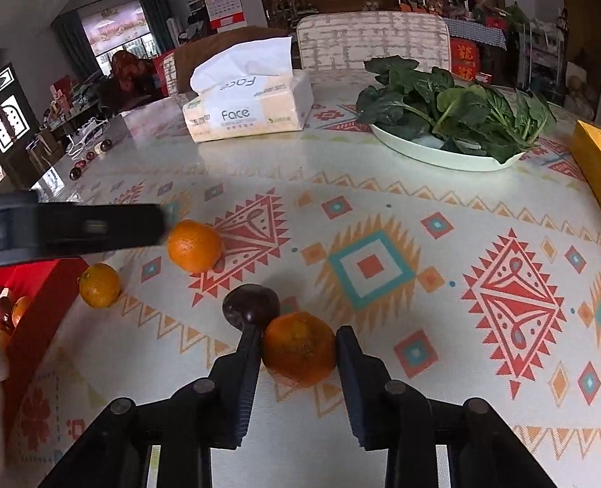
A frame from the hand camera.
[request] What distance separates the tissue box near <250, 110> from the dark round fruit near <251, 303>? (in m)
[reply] I'd say 0.226 meters.
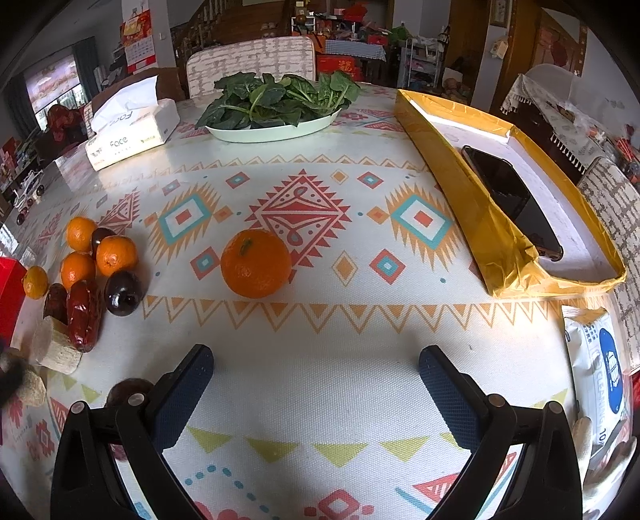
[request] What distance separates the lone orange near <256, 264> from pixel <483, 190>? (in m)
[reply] I'd say 0.141 meters.
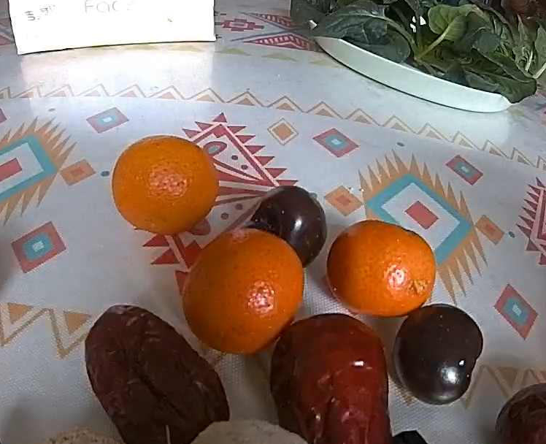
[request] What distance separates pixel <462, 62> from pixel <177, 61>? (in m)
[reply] I'd say 0.178 meters.
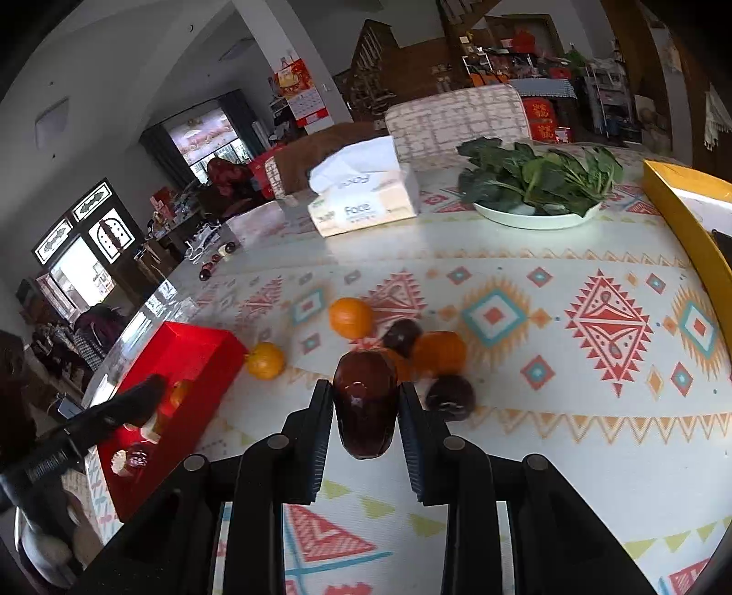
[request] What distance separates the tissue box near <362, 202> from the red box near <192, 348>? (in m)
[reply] I'd say 0.297 meters.
